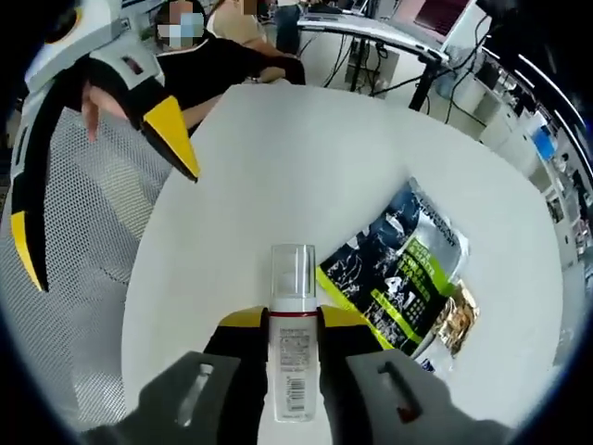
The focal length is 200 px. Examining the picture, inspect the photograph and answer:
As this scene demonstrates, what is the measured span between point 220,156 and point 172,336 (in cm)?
18.8

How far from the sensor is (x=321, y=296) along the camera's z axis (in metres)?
0.140

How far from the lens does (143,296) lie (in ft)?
0.421

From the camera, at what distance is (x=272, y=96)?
0.259 meters

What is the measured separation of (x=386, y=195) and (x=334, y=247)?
8.2cm

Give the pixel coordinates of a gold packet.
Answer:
[460,320]

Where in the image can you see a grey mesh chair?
(83,306)

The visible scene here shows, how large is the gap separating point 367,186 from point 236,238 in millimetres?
135

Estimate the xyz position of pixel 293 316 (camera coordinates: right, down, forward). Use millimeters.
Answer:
(-1, 53, 99)

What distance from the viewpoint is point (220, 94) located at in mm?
482

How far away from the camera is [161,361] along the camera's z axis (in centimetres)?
10.4

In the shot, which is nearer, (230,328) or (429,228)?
(230,328)

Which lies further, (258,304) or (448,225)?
(448,225)

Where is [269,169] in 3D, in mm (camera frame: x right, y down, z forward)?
(-26, -53, 191)

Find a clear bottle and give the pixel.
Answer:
[294,349]

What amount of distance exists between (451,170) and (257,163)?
27.1 cm

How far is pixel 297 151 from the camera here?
20.3cm

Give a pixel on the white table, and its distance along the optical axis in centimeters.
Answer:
[306,158], 20.0 centimeters

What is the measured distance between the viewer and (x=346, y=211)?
17.3 cm

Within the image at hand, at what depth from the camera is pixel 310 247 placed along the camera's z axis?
115 millimetres

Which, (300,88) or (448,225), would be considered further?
(300,88)
